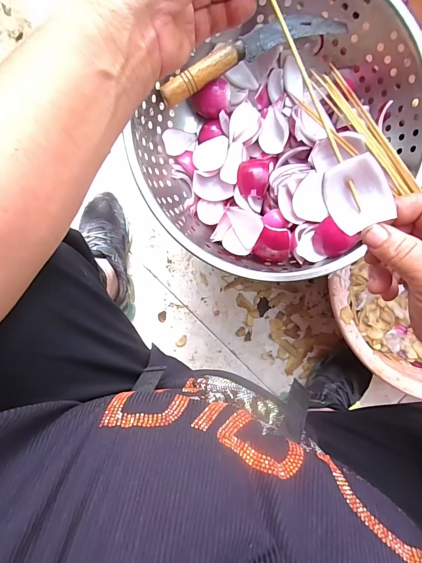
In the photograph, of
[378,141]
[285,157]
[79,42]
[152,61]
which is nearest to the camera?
[79,42]

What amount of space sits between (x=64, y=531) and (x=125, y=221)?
0.582 meters

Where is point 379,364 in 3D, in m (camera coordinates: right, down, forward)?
(0.267, 0.131, 0.515)

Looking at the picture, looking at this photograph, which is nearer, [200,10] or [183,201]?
[200,10]

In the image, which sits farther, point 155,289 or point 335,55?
point 155,289

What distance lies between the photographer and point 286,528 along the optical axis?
0.586 ft

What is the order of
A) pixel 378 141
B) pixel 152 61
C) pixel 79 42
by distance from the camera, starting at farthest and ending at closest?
pixel 378 141
pixel 152 61
pixel 79 42

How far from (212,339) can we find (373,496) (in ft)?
1.597

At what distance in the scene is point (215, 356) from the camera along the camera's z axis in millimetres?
687

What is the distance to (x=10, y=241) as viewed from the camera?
0.179 meters

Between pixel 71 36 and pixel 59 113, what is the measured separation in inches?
1.58

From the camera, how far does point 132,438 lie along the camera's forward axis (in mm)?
183

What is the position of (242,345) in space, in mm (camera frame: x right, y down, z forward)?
(67, 134, 685)

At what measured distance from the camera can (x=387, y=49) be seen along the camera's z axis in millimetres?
370

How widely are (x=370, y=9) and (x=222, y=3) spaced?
22.9 cm

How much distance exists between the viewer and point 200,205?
418mm

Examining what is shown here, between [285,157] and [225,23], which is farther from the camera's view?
[285,157]

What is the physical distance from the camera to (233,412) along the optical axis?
0.726 feet

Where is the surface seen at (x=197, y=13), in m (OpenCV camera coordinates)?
(-0.010, -0.196, 0.238)

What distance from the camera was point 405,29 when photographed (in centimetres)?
34.5

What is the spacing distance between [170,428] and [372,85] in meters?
0.451

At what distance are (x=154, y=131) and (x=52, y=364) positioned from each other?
11.13 inches

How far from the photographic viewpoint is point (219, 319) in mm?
687
